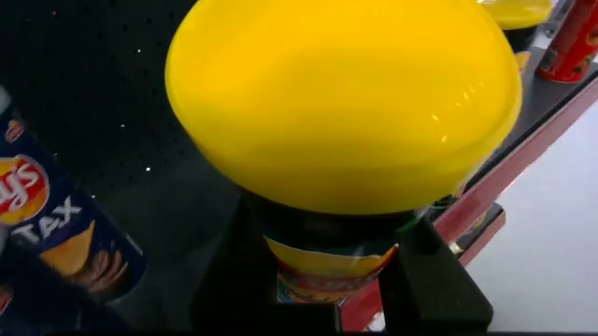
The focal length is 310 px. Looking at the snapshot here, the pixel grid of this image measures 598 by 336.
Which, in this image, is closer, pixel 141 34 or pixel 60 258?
pixel 60 258

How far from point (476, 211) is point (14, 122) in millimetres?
414

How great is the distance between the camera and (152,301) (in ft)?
0.953

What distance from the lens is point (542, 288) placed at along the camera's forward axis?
112.9cm

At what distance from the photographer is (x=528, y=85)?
1.658ft

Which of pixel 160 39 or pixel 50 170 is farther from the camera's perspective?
pixel 160 39

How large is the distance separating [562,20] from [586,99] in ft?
0.444

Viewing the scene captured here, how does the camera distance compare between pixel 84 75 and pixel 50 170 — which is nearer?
pixel 50 170

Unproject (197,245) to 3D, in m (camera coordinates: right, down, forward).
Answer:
(-0.111, 0.078, 0.332)

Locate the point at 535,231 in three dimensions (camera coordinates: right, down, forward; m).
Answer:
(0.979, 0.231, 1.245)

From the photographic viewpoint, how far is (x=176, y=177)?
416 mm

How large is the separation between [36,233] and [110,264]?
0.070m

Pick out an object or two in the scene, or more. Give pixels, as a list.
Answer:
- yellow lid (346,103)

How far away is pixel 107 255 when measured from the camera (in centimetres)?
26.3

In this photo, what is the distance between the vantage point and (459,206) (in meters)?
0.333

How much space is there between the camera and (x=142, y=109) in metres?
0.376

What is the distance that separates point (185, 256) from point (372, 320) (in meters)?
0.199

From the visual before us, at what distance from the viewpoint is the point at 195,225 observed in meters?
0.352
